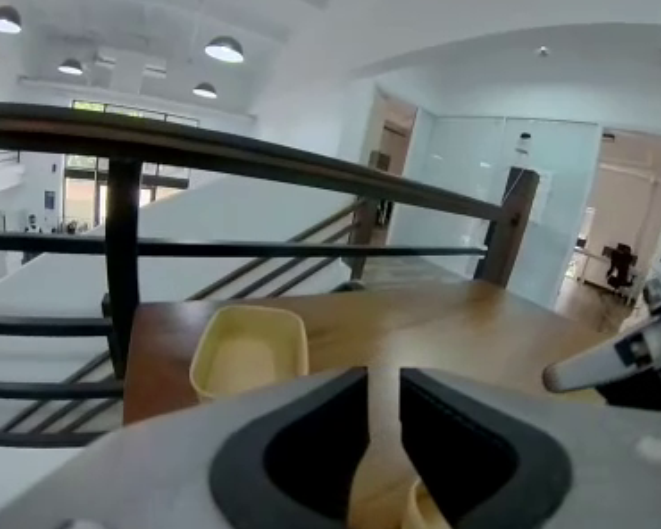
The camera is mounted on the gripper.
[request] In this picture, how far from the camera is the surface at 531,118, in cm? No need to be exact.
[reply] The camera is 231 centimeters from the surface at 531,118.
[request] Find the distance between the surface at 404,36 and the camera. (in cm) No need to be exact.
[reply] Depth: 175 centimeters.
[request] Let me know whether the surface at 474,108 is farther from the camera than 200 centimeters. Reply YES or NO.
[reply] YES
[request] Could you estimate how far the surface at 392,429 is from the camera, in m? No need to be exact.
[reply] 0.27 meters, roughly.
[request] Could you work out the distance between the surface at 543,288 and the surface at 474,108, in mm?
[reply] Looks like 2457 millimeters.
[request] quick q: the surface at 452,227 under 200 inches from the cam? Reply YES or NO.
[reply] YES
